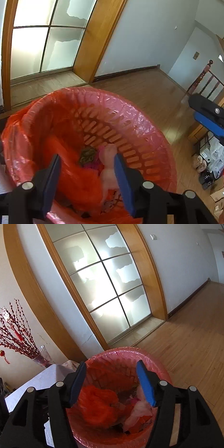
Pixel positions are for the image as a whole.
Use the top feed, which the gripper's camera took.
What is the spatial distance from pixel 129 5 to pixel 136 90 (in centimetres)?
119.3

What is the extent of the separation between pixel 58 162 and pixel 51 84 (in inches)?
56.91

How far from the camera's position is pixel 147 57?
8.625 ft

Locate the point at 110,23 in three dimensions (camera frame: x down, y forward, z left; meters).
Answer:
(-0.848, 1.234, -0.016)

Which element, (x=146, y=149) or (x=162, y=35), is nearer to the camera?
(x=146, y=149)

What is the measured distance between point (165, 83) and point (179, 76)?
1756 mm

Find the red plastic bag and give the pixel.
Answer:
[75,176]

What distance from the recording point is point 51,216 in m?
0.118

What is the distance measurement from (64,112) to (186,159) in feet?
5.308

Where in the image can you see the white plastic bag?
(109, 169)

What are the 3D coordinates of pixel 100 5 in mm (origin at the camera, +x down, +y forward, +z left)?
(-1070, 1203, 68)

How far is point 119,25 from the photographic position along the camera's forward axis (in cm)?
134.0

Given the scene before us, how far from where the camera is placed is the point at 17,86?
1.152m

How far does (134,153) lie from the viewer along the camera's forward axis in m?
0.352

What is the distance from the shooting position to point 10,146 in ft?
0.484

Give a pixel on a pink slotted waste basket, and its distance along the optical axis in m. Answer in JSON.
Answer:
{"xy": [151, 133], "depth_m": 0.317}

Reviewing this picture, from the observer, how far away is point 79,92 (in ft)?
0.956

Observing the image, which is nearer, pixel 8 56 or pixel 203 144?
pixel 8 56

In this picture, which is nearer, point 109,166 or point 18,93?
point 109,166

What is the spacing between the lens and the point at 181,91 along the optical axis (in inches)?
130.63
